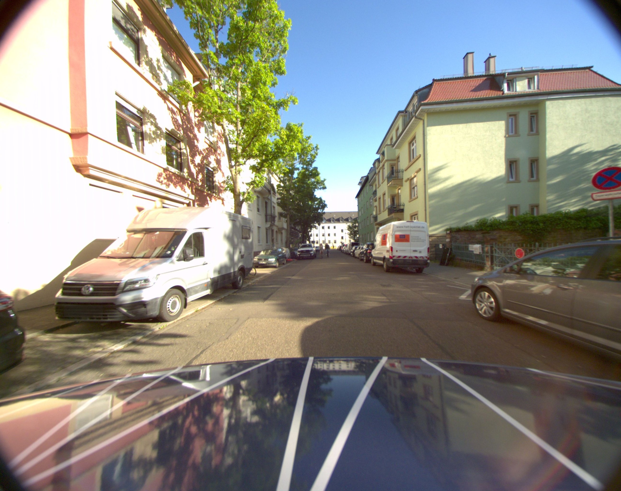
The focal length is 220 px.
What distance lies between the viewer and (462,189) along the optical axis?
1596 cm

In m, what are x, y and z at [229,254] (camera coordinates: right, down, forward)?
(-2.81, 0.20, 7.49)

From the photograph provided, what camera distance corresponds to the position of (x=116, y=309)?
153 inches

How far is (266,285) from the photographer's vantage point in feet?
32.1

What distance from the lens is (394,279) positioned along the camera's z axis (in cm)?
980

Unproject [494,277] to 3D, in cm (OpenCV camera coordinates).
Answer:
(355, 58, 424)

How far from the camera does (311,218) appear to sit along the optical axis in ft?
123

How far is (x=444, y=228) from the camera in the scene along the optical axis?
16.1m

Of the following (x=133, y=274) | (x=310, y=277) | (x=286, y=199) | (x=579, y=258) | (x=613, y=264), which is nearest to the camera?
(x=613, y=264)

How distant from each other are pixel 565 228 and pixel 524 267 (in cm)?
1371

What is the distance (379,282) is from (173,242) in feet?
24.9

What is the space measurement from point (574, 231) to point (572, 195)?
4946mm

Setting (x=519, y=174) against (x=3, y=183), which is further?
(x=519, y=174)

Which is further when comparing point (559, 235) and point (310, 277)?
point (559, 235)

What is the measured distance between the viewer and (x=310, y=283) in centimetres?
924

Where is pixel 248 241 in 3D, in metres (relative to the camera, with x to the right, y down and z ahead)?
(-2.65, -0.28, 9.17)

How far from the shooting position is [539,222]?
486 inches

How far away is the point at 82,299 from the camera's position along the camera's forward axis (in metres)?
3.91

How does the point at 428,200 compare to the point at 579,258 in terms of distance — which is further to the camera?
the point at 428,200

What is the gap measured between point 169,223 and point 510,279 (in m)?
7.37

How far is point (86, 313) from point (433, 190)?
18.7 meters

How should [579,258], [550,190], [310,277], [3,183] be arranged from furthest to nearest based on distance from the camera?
[550,190]
[310,277]
[3,183]
[579,258]

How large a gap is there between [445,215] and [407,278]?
900 centimetres
